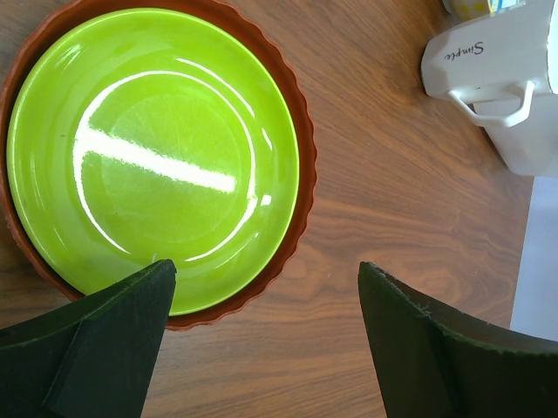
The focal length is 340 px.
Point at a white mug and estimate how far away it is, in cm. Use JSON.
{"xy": [494, 57], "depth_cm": 29.4}
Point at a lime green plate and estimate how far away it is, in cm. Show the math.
Position in the image: (153, 151)
Endpoints: (10, 124), (297, 192)
Apparent size = sqrt((297 - 10)^2 + (192 - 124)^2) = 295 px
Real size: about 14.8 cm
Depth = focal length * real size / apparent size = 340 * 14.8 / 295 = 17.1 cm
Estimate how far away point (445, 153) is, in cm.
41.9
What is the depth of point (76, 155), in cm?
14.6
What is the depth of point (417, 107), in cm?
36.1
